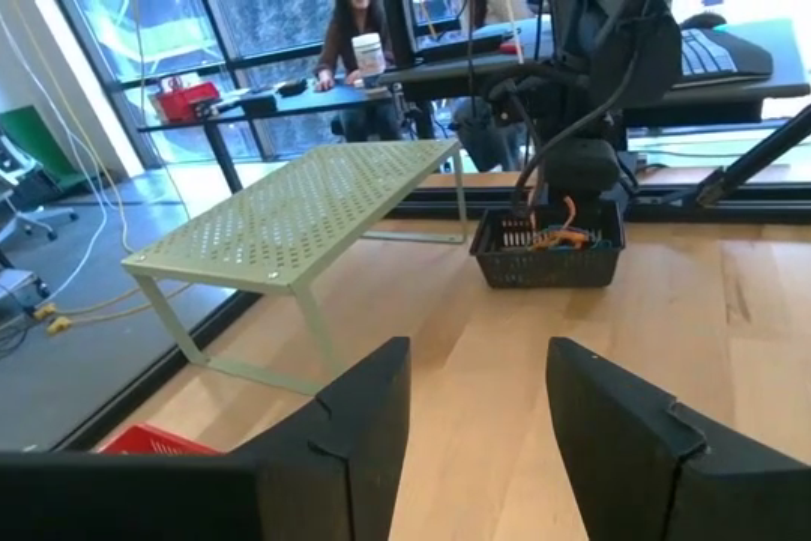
Suppose the picture is shown in a mirror. Does the red basket at pixel (143,441) then appear on the right?
A) no
B) yes
B) yes
Say the red basket at pixel (143,441) is blown rightward. Does it drift toward the edge or the middle of the image?
A) the edge
B) the middle
B) the middle
